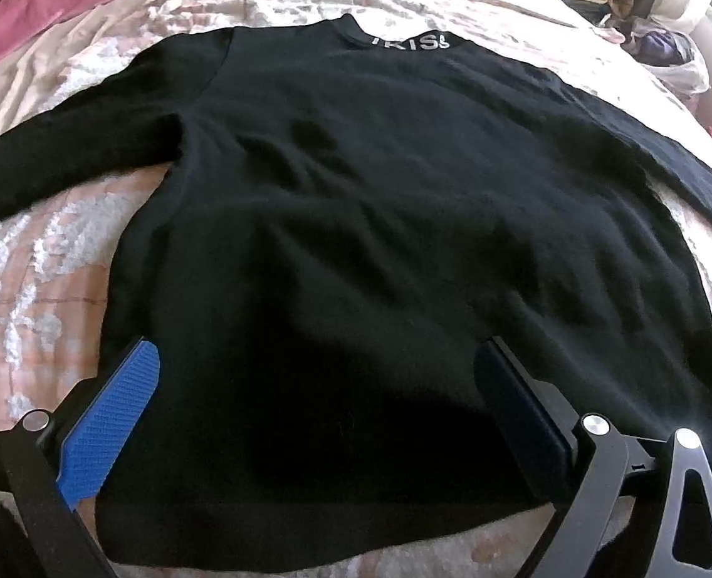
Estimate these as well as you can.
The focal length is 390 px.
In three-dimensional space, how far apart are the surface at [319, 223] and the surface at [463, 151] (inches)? 5.5
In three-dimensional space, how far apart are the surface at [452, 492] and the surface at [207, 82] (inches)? 13.1
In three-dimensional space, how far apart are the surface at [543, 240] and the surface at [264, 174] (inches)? 7.1
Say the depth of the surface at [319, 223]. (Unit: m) 0.200
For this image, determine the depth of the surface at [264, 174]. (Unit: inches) 9.1
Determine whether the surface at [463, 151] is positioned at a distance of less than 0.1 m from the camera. No
